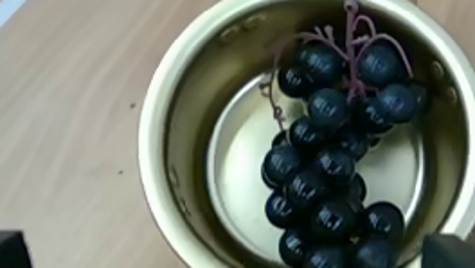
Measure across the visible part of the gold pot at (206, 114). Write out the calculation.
Actual span ≈ 16.2 cm
Edges: (166, 236), (461, 53)
Apparent span = √((461 − 166)² + (236 − 53)²) = 347 px
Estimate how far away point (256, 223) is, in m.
0.378
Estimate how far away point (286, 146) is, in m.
0.348
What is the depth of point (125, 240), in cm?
38.4
